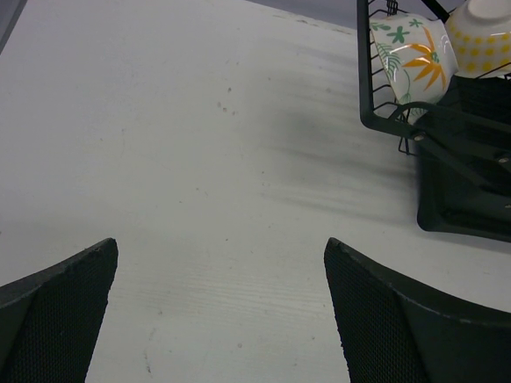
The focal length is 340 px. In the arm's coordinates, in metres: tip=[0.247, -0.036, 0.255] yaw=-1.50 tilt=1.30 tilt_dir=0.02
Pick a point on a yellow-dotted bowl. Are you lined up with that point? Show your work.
Yellow-dotted bowl: at (478, 27)
Going straight down, the gripper lands at: (181, 326)
Error right in the image ≈ 0.303 m
Error up in the image ≈ 0.308 m
Image right, in the arm's axes = (cos(yaw), sin(yaw)) = (cos(-1.50), sin(-1.50)) = (0.071, -0.997)
Image up, in the arm's axes = (-sin(yaw), cos(yaw)) = (0.997, 0.071)
Move = error right × image right + error up × image up = 0.303 × (0.071, -0.997) + 0.308 × (0.997, 0.071) = (0.329, -0.280) m
Target = tip + move = (0.247, -0.036) + (0.329, -0.280) = (0.576, -0.316) m
Length of the move = √(0.329² + (-0.280)²) = 0.432 m
Lined up (within 0.02 m)? 0.432 ≥ 0.02, so no
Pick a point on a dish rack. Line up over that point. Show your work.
Dish rack: at (459, 141)
Going straight down, the gripper lands at: (181, 326)
Error right in the image ≈ 0.238 m
Error up in the image ≈ 0.151 m
Image right, in the arm's axes = (cos(yaw), sin(yaw)) = (cos(-1.50), sin(-1.50)) = (0.071, -0.997)
Image up, in the arm's axes = (-sin(yaw), cos(yaw)) = (0.997, 0.071)
Move = error right × image right + error up × image up = 0.238 × (0.071, -0.997) + 0.151 × (0.997, 0.071) = (0.167, -0.227) m
Target = tip + move = (0.247, -0.036) + (0.167, -0.227) = (0.414, -0.263) m
Length of the move = √(0.167² + (-0.227)²) = 0.282 m
Lined up before the move (within 0.02 m)? 0.282 ≥ 0.02, so no
